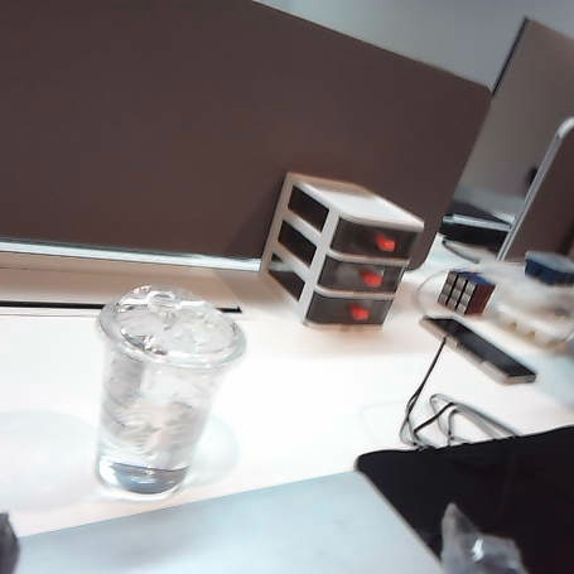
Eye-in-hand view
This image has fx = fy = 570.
how far forward must the claw go to be level with the cup
A. 0.060 meters
B. 0.211 meters
C. 0.112 meters
B.

In which direction and by how much should the end effector translate sideways to align with the cup?
A. 0.064 meters to the left
B. 0.064 meters to the right
A.

